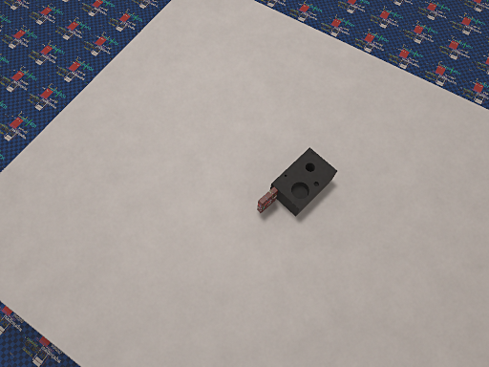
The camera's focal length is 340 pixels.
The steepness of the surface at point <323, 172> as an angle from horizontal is 0 degrees.
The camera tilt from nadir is 22 degrees.
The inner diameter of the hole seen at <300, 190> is 1.7 in.
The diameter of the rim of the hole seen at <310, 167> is 1.0 in.
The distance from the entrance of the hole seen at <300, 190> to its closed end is 0.9 in.
